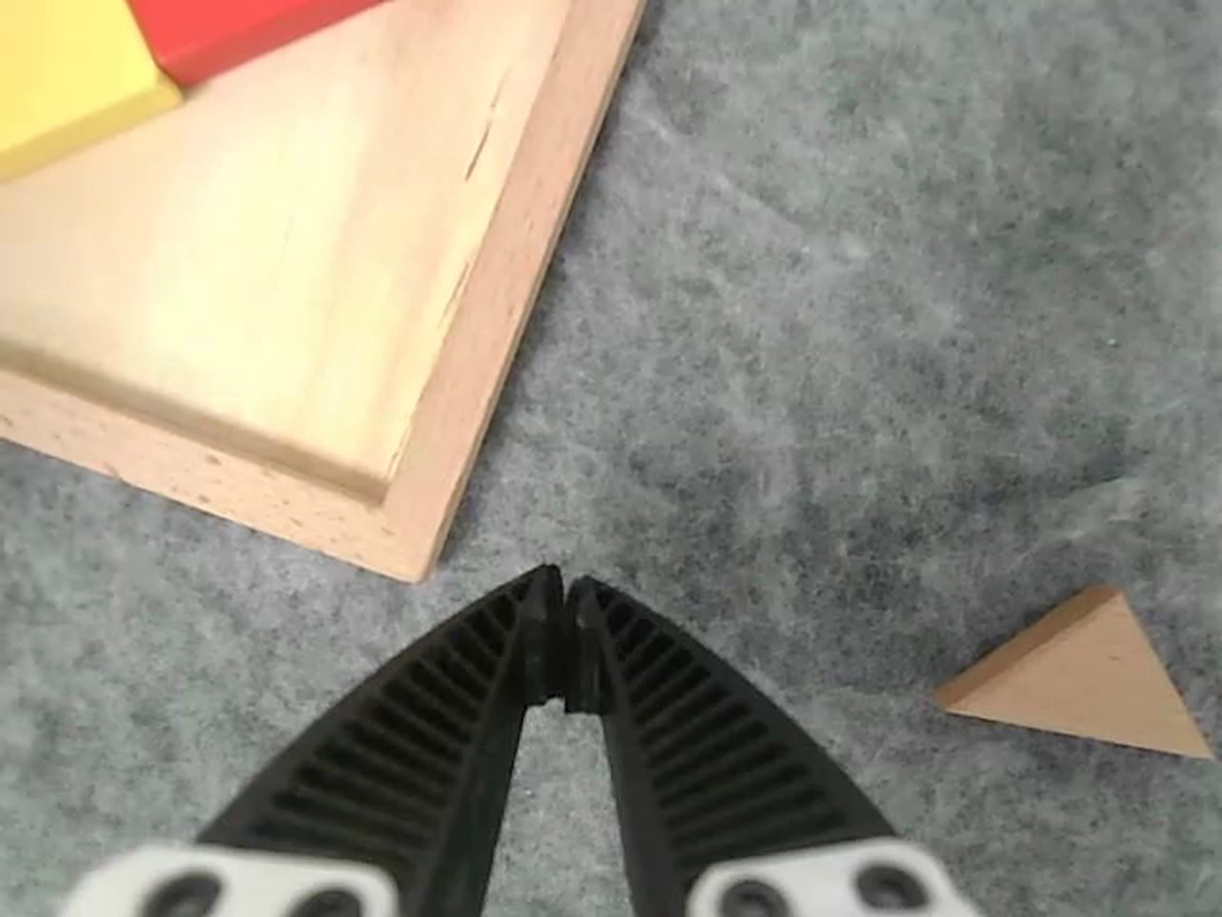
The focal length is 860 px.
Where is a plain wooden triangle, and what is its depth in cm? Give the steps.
Position in the image: (1079, 677)
Edges: (1072, 734), (1099, 587)
Span in the image = sqrt((1099 - 1072)^2 + (734 - 587)^2) = 149 px
Physical span: about 2.4 cm
Distance = focal length * physical span / span in the image = 860 * 2.4 / 149 = 13.9 cm
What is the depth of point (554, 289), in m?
0.141
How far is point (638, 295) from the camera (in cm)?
14.2
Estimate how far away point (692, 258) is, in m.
0.142
